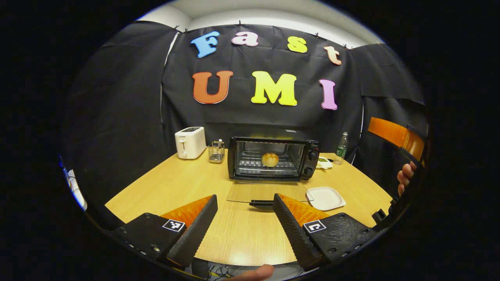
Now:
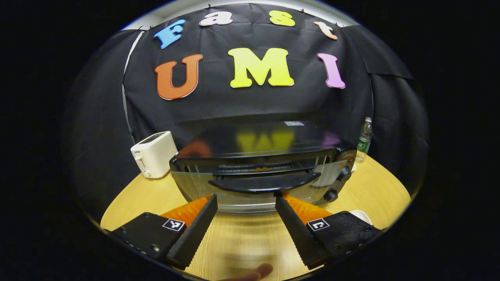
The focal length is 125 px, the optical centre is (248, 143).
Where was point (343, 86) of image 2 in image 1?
[335, 108]
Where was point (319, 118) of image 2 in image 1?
[312, 131]
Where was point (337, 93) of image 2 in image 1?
[330, 113]
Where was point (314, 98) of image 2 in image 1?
[310, 115]
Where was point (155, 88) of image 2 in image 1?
[192, 91]
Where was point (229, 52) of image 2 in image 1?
[252, 73]
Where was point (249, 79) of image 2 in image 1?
[265, 98]
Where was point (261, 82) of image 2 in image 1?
[273, 101]
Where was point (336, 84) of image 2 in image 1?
[330, 107]
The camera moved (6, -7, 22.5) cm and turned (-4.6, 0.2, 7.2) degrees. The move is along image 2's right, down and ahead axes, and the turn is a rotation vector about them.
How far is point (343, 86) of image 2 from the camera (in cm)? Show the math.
Same point in image 1: (335, 108)
Lens distortion: too large to triangulate
Depth by eye ≈ 49.6 cm
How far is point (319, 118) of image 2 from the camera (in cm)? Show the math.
Same point in image 1: (312, 131)
Lens distortion: too large to triangulate
Depth by eye ≈ 57.6 cm
